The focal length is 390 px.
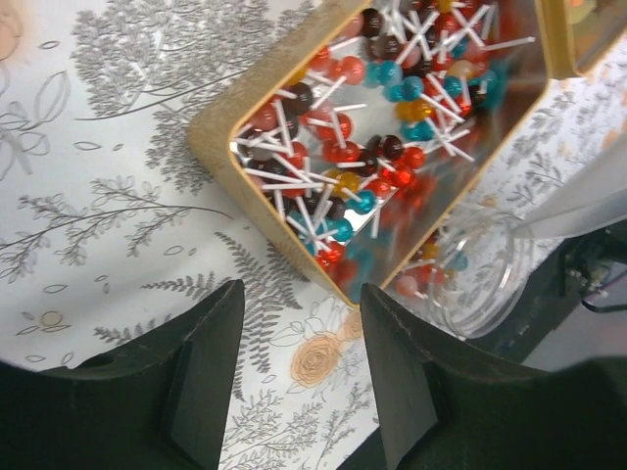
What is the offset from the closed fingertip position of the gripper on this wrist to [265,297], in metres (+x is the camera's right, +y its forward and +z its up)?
(-0.022, 0.075, -0.016)

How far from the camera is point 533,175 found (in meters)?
0.350

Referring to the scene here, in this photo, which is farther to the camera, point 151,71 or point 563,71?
point 563,71

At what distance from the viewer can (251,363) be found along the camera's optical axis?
0.763ft

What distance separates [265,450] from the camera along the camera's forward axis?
0.855ft

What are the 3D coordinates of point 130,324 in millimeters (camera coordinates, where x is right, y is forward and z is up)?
(-85, 186, -42)

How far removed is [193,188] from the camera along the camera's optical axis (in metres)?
0.184

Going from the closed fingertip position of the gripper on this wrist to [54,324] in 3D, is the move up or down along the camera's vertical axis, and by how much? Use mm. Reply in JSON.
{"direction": "down", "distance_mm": 20}

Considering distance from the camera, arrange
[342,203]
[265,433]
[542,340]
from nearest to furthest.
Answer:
[342,203] < [265,433] < [542,340]

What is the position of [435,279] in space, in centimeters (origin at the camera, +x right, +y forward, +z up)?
(8.8, 26.1, -2.8)

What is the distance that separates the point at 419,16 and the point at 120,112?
16.4cm

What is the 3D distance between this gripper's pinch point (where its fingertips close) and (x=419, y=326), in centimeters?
6.2

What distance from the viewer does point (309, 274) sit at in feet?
0.704

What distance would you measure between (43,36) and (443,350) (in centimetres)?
16.8

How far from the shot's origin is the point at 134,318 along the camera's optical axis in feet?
0.610

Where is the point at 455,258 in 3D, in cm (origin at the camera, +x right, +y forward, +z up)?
(10.5, 27.0, -1.4)

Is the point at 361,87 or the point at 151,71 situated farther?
the point at 361,87

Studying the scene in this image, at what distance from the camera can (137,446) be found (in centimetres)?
6.3

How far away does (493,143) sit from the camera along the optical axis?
0.231m

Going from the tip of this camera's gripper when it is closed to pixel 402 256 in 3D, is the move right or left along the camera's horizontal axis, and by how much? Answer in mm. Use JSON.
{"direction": "right", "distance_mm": 56}

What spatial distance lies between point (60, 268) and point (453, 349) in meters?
0.159

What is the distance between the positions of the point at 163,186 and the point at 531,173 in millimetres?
322

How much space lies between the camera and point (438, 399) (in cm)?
6.6

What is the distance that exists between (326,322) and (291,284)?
4.5 centimetres

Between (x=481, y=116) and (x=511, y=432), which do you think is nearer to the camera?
(x=511, y=432)

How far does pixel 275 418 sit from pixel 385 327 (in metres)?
0.183

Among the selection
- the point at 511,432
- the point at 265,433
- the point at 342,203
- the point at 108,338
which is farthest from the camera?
the point at 265,433
